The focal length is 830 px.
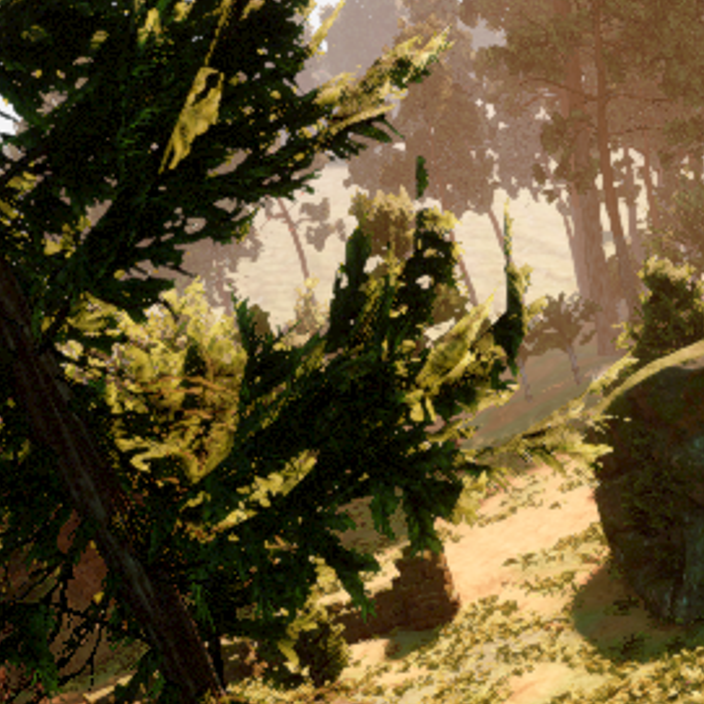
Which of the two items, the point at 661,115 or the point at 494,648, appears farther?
the point at 661,115

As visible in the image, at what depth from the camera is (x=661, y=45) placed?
43.6 metres

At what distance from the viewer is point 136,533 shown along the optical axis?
260 inches

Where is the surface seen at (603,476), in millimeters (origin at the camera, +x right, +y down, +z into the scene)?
(5643, 2812, 17832)

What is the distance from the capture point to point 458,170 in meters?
70.8

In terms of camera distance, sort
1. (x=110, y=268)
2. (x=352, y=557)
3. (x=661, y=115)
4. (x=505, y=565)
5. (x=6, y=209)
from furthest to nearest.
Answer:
(x=661, y=115) > (x=505, y=565) > (x=6, y=209) > (x=110, y=268) > (x=352, y=557)

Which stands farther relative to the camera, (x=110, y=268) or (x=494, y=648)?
(x=494, y=648)

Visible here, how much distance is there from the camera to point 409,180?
67246mm

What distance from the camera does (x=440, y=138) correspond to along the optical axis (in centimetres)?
6534

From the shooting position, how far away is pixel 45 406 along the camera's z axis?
21.1 ft

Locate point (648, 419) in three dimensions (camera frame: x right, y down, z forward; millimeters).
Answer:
(5706, 1332, 15451)

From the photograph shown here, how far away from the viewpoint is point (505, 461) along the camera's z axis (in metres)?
33.5

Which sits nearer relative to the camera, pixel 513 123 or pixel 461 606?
pixel 461 606

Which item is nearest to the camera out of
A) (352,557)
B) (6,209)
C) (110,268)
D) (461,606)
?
(352,557)

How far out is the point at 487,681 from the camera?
15348mm

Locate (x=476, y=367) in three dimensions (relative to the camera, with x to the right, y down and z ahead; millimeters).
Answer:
(789, 128, 5174)

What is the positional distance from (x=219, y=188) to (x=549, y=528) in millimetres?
20829

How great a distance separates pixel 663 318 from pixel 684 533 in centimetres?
634

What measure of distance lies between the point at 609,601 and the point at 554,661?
2678 mm

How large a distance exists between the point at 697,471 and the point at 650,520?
1300 millimetres

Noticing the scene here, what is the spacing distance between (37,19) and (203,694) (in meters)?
5.02

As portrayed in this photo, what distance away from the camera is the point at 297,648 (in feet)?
49.0

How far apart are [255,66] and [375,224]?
28.0m
